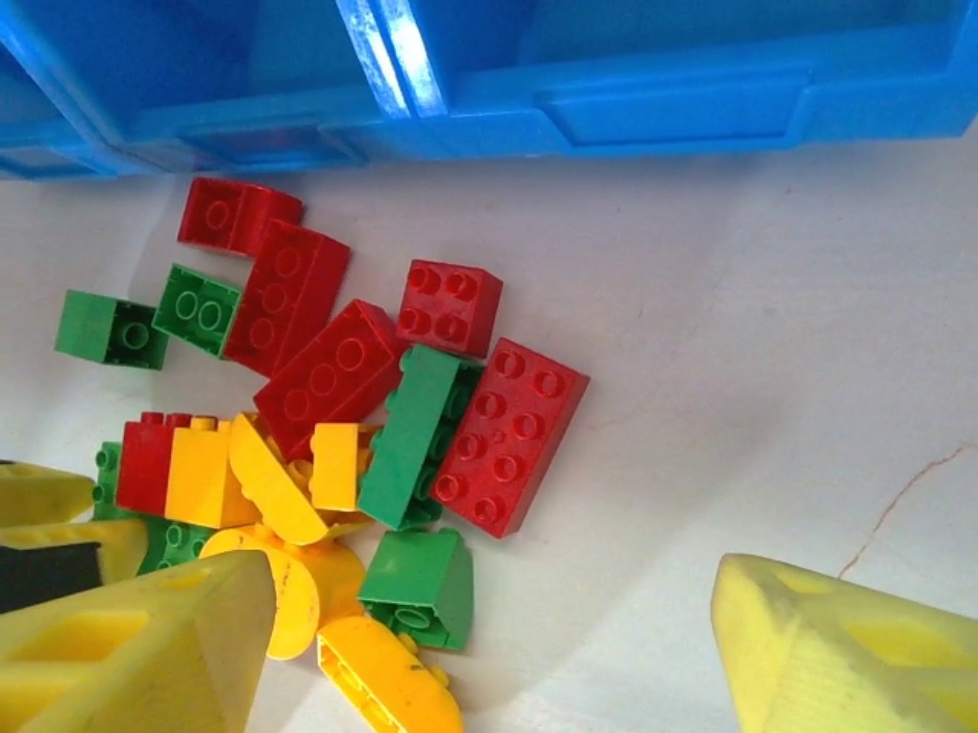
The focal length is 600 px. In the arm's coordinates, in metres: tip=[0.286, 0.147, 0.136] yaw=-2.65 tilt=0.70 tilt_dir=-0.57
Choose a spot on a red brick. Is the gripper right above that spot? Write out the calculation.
Red brick: at (505, 434)
Going straight down, the gripper lands at: (629, 508)
Offset right in the image ≈ -0.039 m
Offset up in the image ≈ 0.025 m
Image right, in the arm's axes = (cos(yaw), sin(yaw)) = (cos(-2.65), sin(-2.65)) = (-0.882, -0.472)
Image up, in the arm's axes = (-sin(yaw), cos(yaw)) = (0.472, -0.882)
Move = offset right × image right + offset up × image up = -0.039 × (-0.882, -0.472) + 0.025 × (0.472, -0.882) = (0.046, -0.004) m
New position = tip + move = (0.286, 0.147) + (0.046, -0.004) = (0.332, 0.143) m
Distance to move = √(0.046² + (-0.004)²) = 0.046 m
Lined up (within 0.02 m)? 0.046 ≥ 0.02, so no
